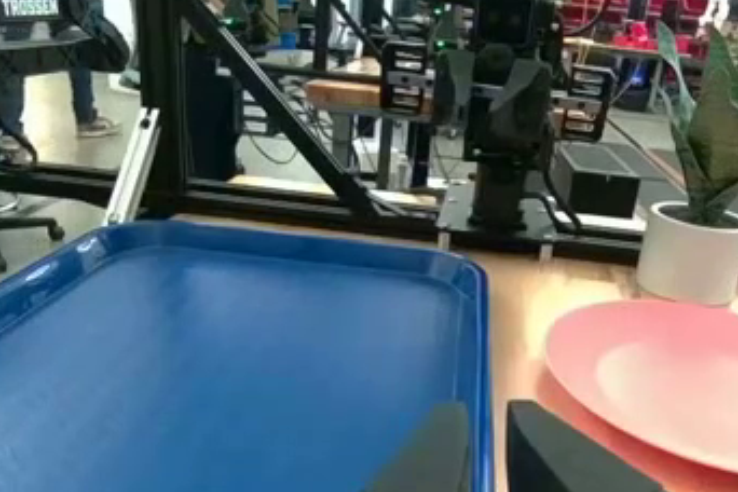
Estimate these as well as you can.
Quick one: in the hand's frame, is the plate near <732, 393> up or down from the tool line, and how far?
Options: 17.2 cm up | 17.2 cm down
17.2 cm down
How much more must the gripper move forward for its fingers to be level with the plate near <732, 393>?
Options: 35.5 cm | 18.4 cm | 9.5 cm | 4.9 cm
35.5 cm
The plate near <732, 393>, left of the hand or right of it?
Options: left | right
right
